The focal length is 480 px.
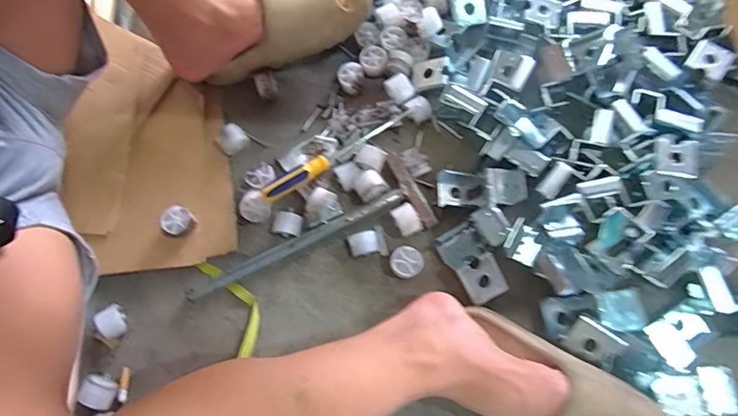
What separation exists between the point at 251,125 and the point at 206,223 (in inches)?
5.70

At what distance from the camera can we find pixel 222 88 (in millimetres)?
668

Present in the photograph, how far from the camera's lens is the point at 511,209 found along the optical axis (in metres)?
0.56

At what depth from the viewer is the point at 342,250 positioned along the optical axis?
588 millimetres

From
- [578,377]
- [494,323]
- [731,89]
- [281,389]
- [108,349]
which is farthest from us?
[731,89]

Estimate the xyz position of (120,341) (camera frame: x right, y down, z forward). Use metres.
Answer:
(-0.293, 0.157, 0.564)

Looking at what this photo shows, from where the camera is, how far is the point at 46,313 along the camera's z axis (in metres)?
0.37

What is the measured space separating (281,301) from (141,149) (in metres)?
0.27

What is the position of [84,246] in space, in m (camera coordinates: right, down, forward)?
(-0.292, 0.040, 0.491)

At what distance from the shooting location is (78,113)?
605mm

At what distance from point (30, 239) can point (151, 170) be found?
19.5 centimetres

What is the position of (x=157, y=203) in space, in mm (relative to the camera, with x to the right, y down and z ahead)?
(-260, -6, 590)

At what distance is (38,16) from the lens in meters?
0.43

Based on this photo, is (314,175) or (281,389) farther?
(314,175)

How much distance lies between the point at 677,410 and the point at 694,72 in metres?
0.41

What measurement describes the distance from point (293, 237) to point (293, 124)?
162mm

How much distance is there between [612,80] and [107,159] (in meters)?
0.64

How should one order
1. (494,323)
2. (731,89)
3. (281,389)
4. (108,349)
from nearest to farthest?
(281,389)
(494,323)
(108,349)
(731,89)

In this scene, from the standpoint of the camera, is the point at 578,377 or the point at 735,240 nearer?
the point at 578,377

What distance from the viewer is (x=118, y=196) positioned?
1.919 ft

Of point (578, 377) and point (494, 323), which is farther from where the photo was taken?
point (494, 323)

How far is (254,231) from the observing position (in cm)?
59.8

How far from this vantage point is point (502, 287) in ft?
1.80
